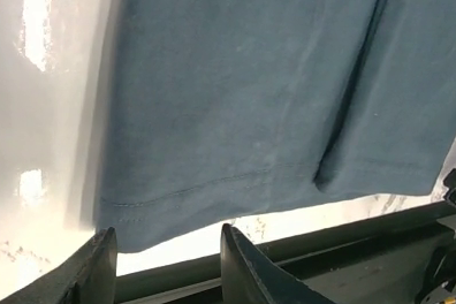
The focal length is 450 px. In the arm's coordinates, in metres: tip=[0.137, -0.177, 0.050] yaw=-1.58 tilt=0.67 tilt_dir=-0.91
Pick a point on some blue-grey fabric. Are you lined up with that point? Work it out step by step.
Blue-grey fabric: pixel (304, 48)
Going straight down, the gripper lands at: (114, 192)
Offset right in the image ≈ 0.101 m
Offset up in the image ≈ 0.044 m
Image right, in the arm's axes = (cos(yaw), sin(yaw)) = (cos(-1.58), sin(-1.58)) = (-0.009, -1.000)
Image up, in the arm's axes = (-sin(yaw), cos(yaw)) = (1.000, -0.009)
Move = offset right × image right + offset up × image up = 0.101 × (-0.009, -1.000) + 0.044 × (1.000, -0.009) = (0.043, -0.101) m
Goal = tip + move = (0.137, -0.177) + (0.043, -0.101) = (0.180, -0.278) m
Distance to move = √(0.043² + (-0.101)²) = 0.110 m
Lined up (within 0.02 m)? 0.110 ≥ 0.02, so no
